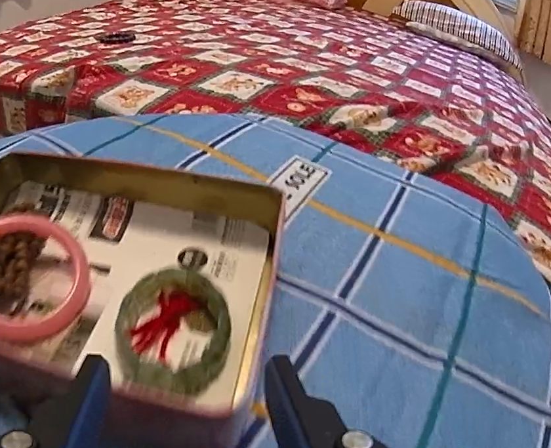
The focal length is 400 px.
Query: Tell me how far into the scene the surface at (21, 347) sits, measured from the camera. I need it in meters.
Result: Roughly 0.168 m.
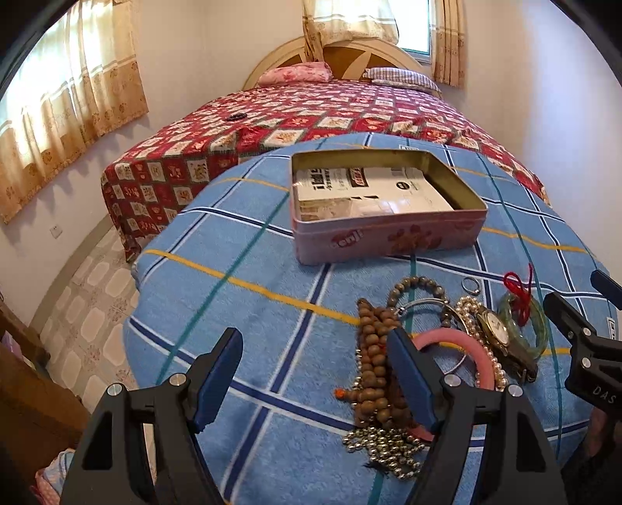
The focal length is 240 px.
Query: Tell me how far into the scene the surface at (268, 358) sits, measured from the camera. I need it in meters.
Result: Roughly 0.150 m.
